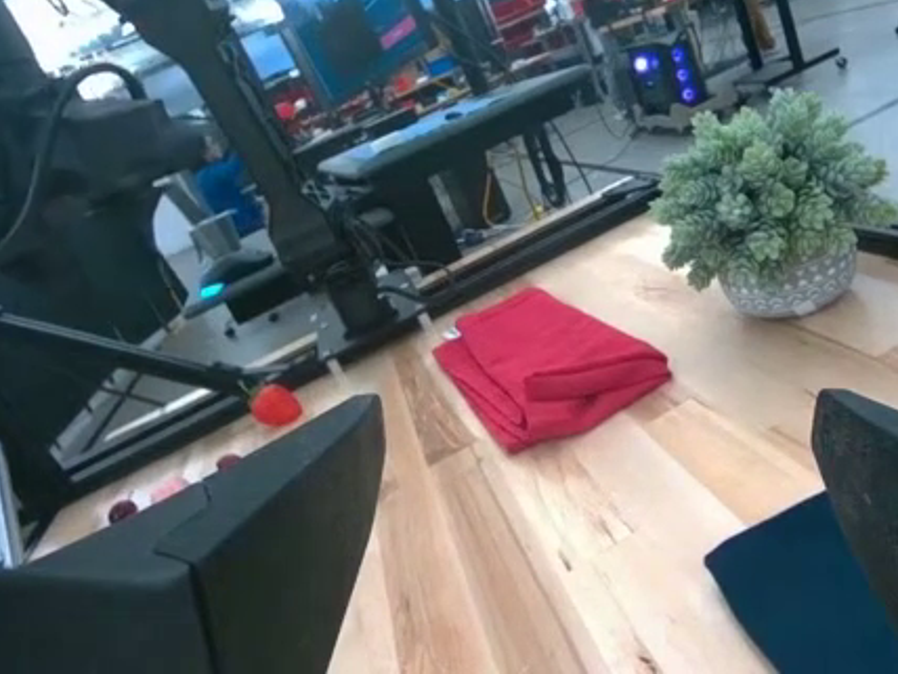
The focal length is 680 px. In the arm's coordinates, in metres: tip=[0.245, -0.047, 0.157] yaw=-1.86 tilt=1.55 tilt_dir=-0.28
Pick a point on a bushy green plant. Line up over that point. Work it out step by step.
Bushy green plant: at (768, 198)
Where the gripper would land: below the image
Gap right in the image ≈ 0.108 m
Gap up in the image ≈ 0.301 m
Image right, in the arm's axes = (cos(yaw), sin(yaw)) = (cos(-1.86), sin(-1.86)) = (-0.285, -0.958)
Image up, in the arm's axes = (-sin(yaw), cos(yaw)) = (0.958, -0.285)
Move = gap right · image right + gap up · image up = 0.108 · (-0.285, -0.958) + 0.301 · (0.958, -0.285) = (0.258, -0.189) m
New position = tip + move = (0.245, -0.047) + (0.258, -0.189) = (0.503, -0.236) m
Length of the move = √(0.258² + (-0.189)²) = 0.320 m
Lined up before the move (within 0.02 m)? 0.320 ≥ 0.02, so no
